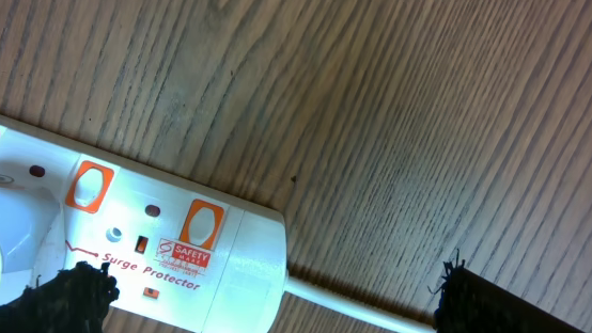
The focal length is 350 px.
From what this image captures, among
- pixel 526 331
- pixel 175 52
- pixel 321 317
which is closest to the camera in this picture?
pixel 526 331

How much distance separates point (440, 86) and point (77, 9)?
0.615 ft

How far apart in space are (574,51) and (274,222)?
179 millimetres

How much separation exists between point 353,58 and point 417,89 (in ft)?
0.122

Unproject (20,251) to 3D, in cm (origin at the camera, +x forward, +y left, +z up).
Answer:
(12.4, 10.3, -3.2)

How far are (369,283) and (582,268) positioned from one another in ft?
0.403

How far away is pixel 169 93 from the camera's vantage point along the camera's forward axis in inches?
6.78

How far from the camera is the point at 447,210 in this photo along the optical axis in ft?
0.637

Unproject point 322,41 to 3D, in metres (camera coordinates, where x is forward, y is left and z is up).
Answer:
(0.174, -0.013, 0.063)

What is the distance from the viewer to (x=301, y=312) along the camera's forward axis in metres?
0.198

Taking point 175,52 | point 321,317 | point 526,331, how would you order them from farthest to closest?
point 321,317 > point 175,52 > point 526,331

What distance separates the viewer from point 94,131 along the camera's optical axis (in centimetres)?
17.2

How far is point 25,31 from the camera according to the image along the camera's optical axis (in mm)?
161

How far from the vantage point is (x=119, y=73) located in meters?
0.168

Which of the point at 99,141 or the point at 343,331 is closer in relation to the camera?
the point at 99,141

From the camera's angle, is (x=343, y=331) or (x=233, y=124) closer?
(x=233, y=124)

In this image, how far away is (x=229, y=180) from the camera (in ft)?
0.596

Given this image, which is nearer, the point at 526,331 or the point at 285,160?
the point at 526,331

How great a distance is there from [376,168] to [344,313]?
0.257 feet

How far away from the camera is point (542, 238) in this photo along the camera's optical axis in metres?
0.201

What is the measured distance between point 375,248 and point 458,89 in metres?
0.096

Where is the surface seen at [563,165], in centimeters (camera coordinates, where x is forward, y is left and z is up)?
(19.5, -14.5, 0.0)

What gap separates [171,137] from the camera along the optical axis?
0.176 metres
